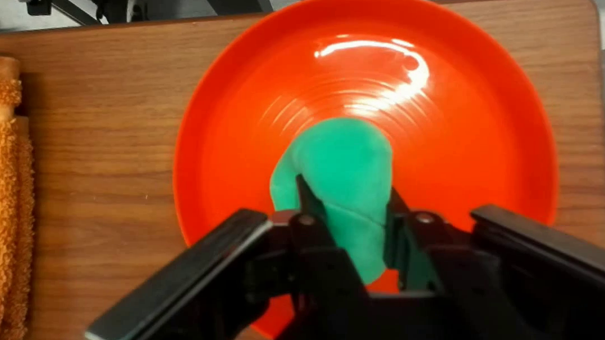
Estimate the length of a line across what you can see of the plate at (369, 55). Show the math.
Actual span ≈ 17.9 cm
Edge pixels: (182, 122), (541, 104)
Span in pixels = √((541 − 182)² + (122 − 104)²) = 359 px
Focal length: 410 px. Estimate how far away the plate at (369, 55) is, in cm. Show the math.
Distance from the camera = focal length × actual span / span in pixels = 410 × 17.9 / 359 = 20.4 cm
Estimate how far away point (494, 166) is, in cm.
21.3
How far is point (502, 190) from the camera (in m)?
0.21
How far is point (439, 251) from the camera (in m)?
0.10
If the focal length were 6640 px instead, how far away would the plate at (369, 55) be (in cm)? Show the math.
Distance from the camera = focal length × actual span / span in pixels = 6640 × 17.9 / 359 = 331.1 cm
